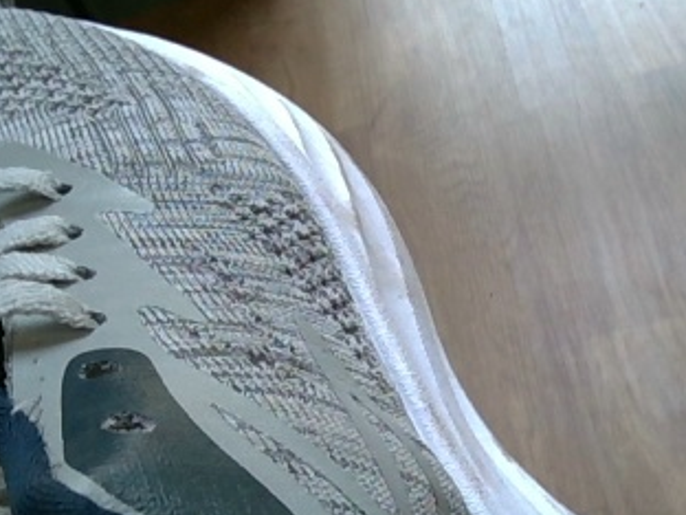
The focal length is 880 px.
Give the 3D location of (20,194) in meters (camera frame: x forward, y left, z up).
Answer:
(0.152, 0.055, 0.011)

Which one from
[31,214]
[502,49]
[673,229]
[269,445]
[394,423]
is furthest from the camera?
[502,49]

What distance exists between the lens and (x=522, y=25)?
2.945ft

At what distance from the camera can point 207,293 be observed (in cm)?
12.5

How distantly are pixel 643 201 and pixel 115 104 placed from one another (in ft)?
2.024

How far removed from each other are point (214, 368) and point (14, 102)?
9.8 centimetres

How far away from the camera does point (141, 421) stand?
0.295 feet

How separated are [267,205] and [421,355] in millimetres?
37

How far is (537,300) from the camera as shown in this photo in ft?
2.258

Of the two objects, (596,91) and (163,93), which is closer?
(163,93)

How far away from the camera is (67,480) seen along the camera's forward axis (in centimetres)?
7.8

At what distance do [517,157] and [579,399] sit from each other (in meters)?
0.249

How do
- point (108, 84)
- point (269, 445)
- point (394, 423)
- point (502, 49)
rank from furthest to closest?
point (502, 49) → point (108, 84) → point (394, 423) → point (269, 445)

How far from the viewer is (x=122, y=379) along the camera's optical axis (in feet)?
0.321

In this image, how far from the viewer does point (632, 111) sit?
783 millimetres

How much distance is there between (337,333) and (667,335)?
22.12 inches

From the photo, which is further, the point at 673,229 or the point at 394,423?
the point at 673,229

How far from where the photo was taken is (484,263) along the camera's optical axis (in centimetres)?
72.4

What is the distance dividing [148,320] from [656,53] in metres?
0.793

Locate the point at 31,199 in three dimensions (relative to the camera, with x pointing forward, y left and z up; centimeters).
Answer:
(15.1, 5.3, 1.0)

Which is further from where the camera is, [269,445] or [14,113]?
[14,113]

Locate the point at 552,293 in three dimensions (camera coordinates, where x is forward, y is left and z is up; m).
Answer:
(0.687, -0.164, -0.029)

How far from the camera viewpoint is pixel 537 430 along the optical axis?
61.9 cm
